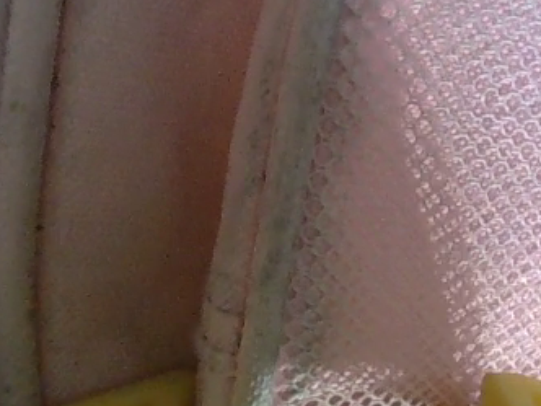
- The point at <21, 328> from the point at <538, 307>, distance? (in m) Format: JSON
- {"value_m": 0.067}
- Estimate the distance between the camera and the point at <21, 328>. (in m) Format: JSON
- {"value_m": 0.086}
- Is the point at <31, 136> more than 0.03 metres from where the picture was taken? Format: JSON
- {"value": true}
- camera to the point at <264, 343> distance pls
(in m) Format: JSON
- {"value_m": 0.077}
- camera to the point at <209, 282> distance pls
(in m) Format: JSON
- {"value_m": 0.080}
